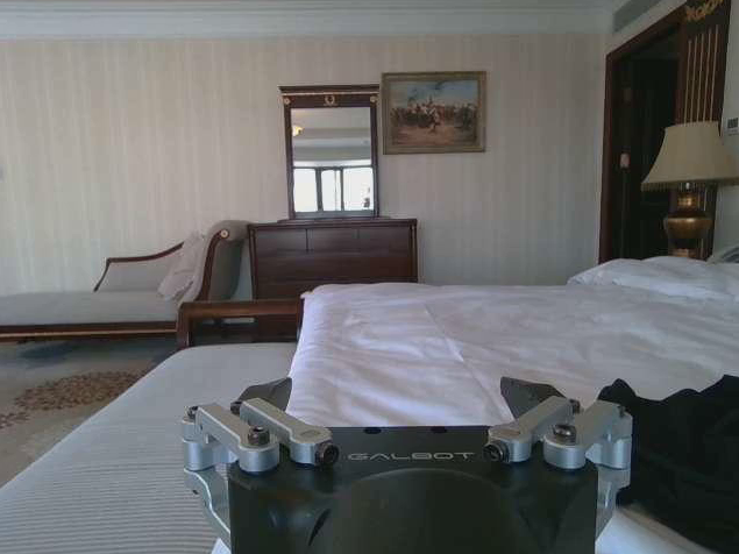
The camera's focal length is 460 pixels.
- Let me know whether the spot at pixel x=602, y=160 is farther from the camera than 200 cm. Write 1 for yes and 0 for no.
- 1
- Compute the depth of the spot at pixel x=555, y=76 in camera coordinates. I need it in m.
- 3.591 m
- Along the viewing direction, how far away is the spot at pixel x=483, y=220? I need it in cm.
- 369.6 cm
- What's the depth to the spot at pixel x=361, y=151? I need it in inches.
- 139.6 in
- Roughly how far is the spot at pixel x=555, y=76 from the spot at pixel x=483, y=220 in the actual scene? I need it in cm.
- 125.3 cm
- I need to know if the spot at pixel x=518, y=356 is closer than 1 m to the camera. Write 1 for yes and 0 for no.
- 1
